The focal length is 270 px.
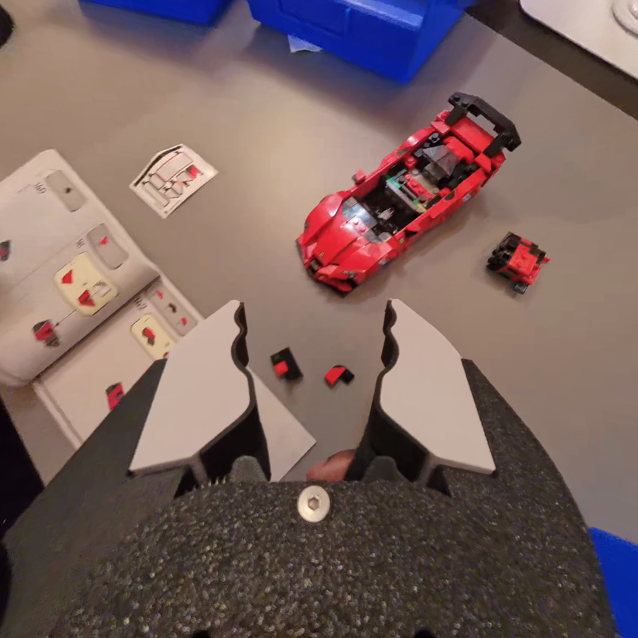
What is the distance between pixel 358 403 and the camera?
0.194m

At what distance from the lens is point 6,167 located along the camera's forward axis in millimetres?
261

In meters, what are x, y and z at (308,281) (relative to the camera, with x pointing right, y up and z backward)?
(-0.008, 0.030, -0.219)

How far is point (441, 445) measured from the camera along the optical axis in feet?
0.211

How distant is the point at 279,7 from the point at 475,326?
0.327m

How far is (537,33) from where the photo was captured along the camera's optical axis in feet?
0.895

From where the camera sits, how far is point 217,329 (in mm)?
102

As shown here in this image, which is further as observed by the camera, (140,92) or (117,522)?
(140,92)

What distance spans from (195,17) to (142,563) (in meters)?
0.438

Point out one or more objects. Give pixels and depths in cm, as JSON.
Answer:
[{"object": "red stud tile", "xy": [286, 368], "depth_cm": 19.5}, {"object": "small red-and-black brick sub-assembly", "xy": [518, 261], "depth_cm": 19.6}, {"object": "open white instruction booklet", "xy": [69, 276], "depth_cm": 20.3}, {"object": "small sticker sheet", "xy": [172, 179], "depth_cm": 24.7}]

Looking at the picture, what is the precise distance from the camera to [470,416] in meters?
0.071

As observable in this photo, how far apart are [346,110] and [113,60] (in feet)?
0.865

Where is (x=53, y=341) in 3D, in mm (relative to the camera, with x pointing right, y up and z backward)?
(-192, -17, -194)

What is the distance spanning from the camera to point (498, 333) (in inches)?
7.94

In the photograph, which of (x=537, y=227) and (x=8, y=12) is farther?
(x=8, y=12)

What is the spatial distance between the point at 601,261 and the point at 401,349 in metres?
0.234

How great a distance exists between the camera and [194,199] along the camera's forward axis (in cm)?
24.3

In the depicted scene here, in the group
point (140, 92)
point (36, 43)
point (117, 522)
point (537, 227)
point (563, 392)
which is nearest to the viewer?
point (117, 522)
